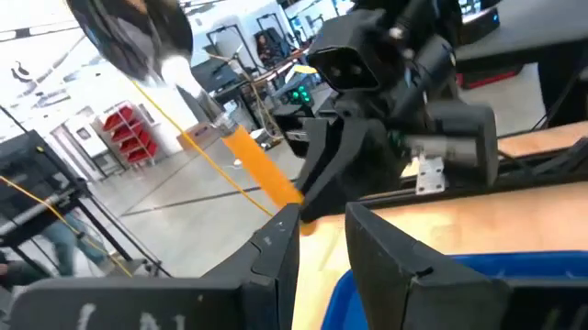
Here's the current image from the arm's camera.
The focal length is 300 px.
tool tip to the tray at pixel (558, 265): 38.6 cm
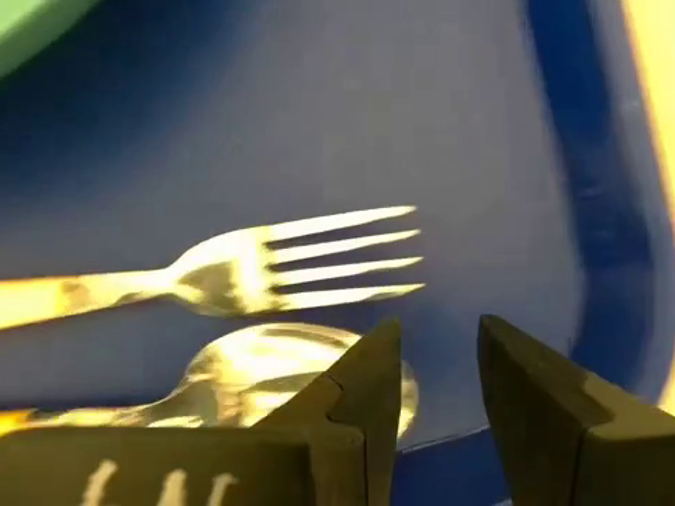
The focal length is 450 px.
tool tip to the tray at pixel (208, 118): 9.0 cm
